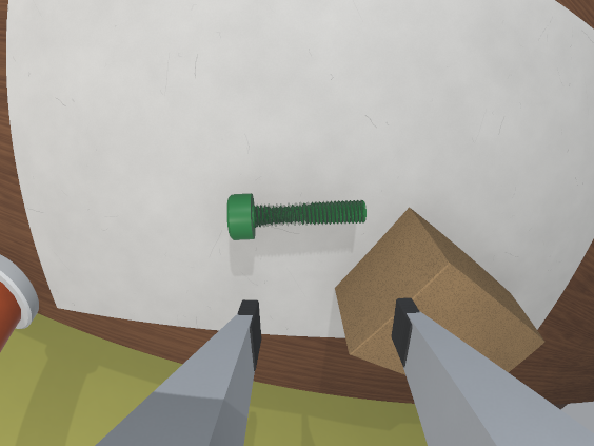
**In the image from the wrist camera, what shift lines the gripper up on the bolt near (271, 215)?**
3.1 centimetres left; 2.6 centimetres up

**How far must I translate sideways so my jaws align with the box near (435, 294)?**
7.0 centimetres right

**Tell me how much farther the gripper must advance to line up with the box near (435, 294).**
4.9 centimetres

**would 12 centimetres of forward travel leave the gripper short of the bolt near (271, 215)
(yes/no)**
no

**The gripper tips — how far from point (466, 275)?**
10.0 centimetres

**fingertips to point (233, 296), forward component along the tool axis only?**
12.3 centimetres

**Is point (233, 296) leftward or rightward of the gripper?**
left

